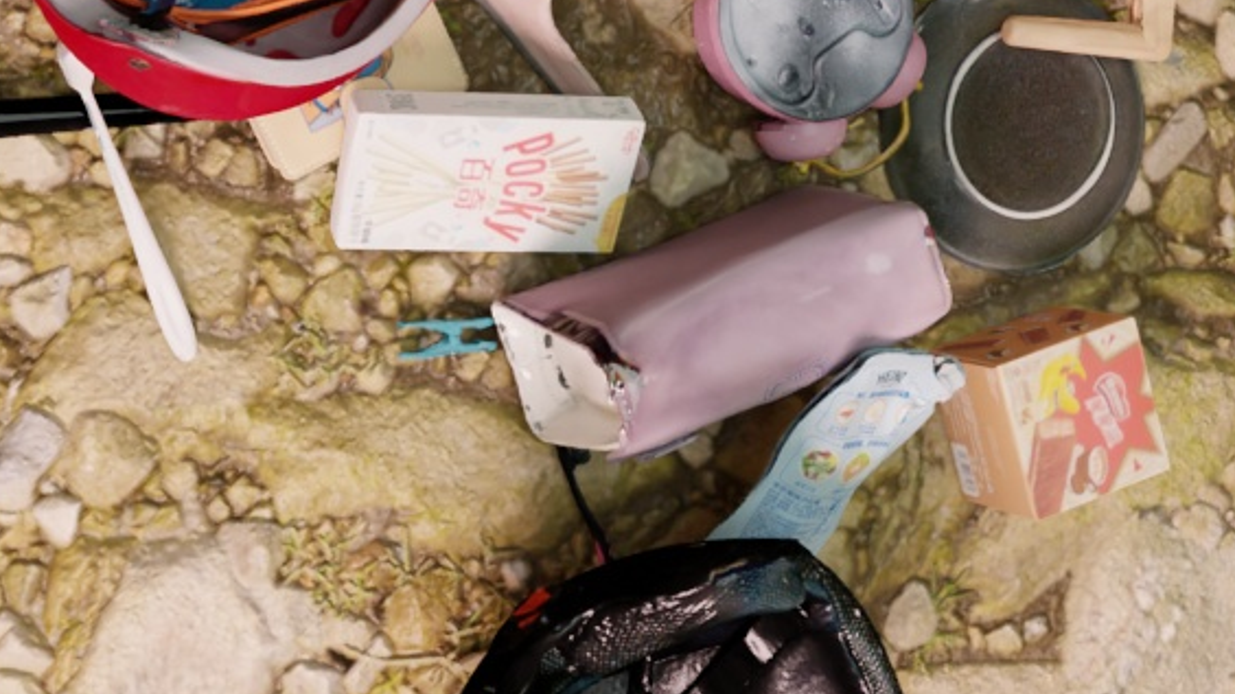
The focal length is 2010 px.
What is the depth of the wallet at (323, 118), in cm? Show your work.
Edge pixels: (262, 153), (454, 45)
Physical span ≈ 11.6 cm
Span in pixels = sqrt((454 - 262)^2 + (153 - 45)^2) = 220 px
Depth = focal length * physical span / span in pixels = 2010 * 11.6 / 220 = 106.0 cm
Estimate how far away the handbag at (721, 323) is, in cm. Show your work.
Edge pixels: (518, 398), (932, 242)
Physical span ≈ 23.2 cm
Span in pixels = sqrt((932 - 518)^2 + (398 - 242)^2) = 442 px
Depth = focal length * physical span / span in pixels = 2010 * 23.2 / 442 = 105.5 cm
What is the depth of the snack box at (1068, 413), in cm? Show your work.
Edge pixels: (944, 434), (1147, 375)
Physical span ≈ 12.1 cm
Span in pixels = sqrt((1147 - 944)^2 + (434 - 375)^2) = 211 px
Depth = focal length * physical span / span in pixels = 2010 * 12.1 / 211 = 115.3 cm
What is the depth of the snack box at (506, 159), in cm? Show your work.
Edge pixels: (337, 169), (633, 178)
Physical span ≈ 15.6 cm
Span in pixels = sqrt((633 - 337)^2 + (178 - 169)^2) = 296 px
Depth = focal length * physical span / span in pixels = 2010 * 15.6 / 296 = 105.9 cm
